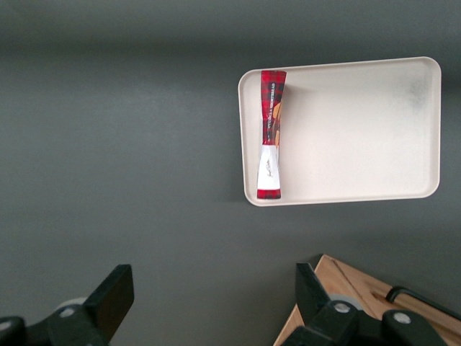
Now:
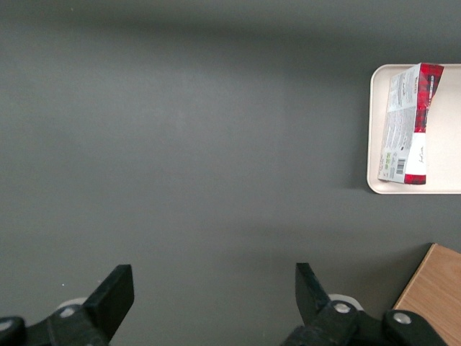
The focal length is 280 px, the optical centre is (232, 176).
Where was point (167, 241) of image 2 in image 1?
[56, 262]
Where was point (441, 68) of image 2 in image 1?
[284, 73]
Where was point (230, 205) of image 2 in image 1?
[111, 224]
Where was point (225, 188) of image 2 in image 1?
[105, 207]
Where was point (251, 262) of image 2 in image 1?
[139, 279]
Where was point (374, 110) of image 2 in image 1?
[247, 118]
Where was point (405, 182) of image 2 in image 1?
[259, 197]
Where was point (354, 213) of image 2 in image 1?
[237, 227]
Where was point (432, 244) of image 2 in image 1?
[322, 254]
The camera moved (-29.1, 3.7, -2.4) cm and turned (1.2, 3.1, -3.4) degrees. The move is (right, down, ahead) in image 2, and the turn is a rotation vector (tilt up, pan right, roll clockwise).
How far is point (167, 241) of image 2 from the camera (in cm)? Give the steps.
Same point in image 1: (56, 262)
Lens distortion: small
With the camera's turn undone = (56, 262) rotated by (-1.2, -3.1, 3.4) degrees = (28, 260)
Disparity in x = 28 - 167 = -139 px
Pixels from centre = 28 - 232 = -204 px
Depth = (focal length * move right - pixels from centre * move ahead) / disparity = (280 * (-29.1) - (-204) * (-2.4)) / (-139) = (-8148 - 489.6) / (-139) = -8637.6 / (-139) = 62.1 cm
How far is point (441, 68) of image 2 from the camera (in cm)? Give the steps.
Same point in image 1: (284, 73)
Lens distortion: small
With the camera's turn undone = (284, 73) rotated by (-1.2, -3.1, 3.4) degrees = (274, 83)
Disparity in x = 274 - 441 = -167 px
Pixels from centre = 274 - 232 = 42 px
Depth = (focal length * move right - pixels from centre * move ahead) / disparity = (280 * (-29.1) - 42 * (-2.4)) / (-167) = (-8148 - (-100.8)) / (-167) = -8047.2 / (-167) = 48.2 cm
